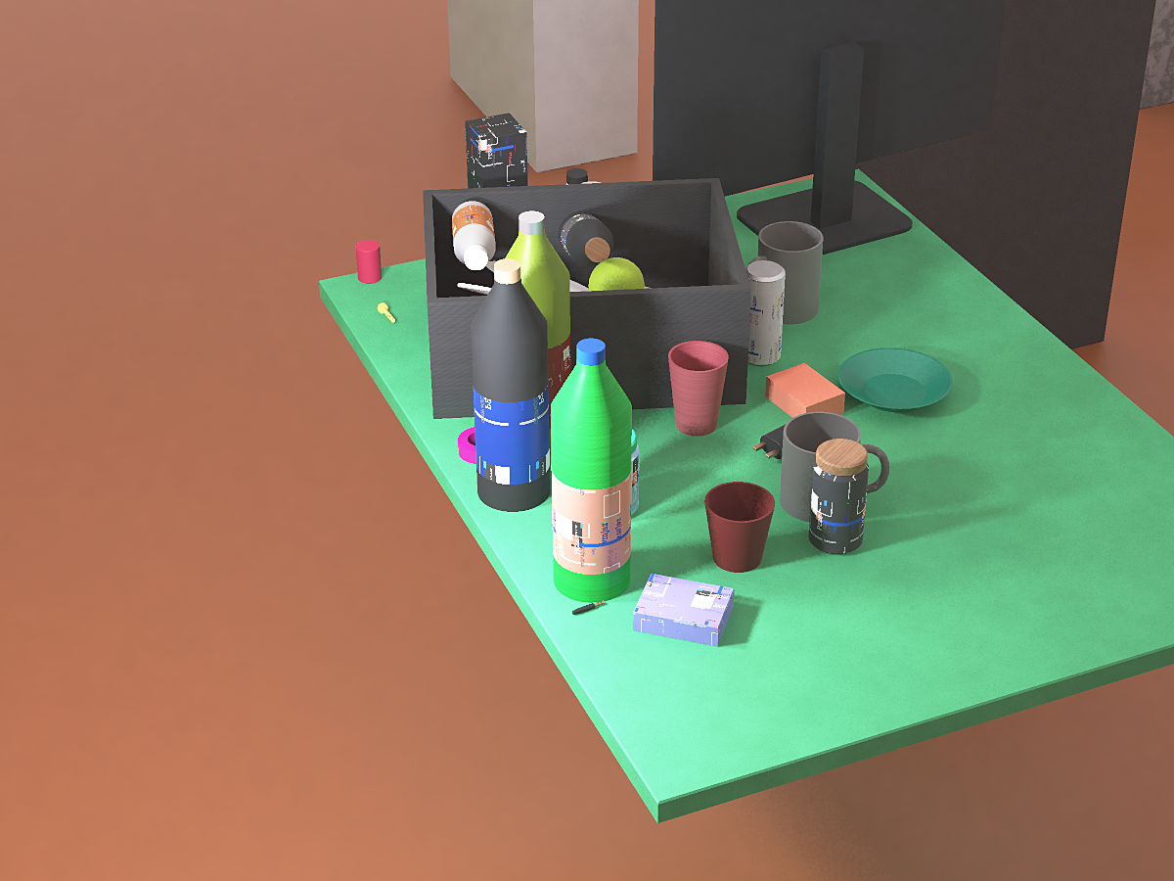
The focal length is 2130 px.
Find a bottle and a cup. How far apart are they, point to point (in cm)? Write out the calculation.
Bottle: at (511, 394), depth ≈ 243.8 cm
Cup: at (739, 524), depth ≈ 237.8 cm
Difference in the image plane ≈ 29.6 cm
Depth difference = 243.8 - 237.8 = 6.0 cm
Straight-line distance = √(difference in the image plane² + depth difference²) = √(29.6² + 6.0²) = 30.2 cm
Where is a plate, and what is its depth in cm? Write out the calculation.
Pixel: (895, 379)
Opposite edges: (838, 379), (952, 379)
Span in the image = 952 - 838 = 114 px
True span ≈ 14.5 cm
Distance = focal length · true span / span in the image = 2130 · 14.5 / 114 = 270.9 cm
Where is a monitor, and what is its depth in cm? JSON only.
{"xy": [817, 98], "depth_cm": 300.0}
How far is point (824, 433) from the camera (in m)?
2.54
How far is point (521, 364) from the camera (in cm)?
241.8
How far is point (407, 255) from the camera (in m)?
4.53
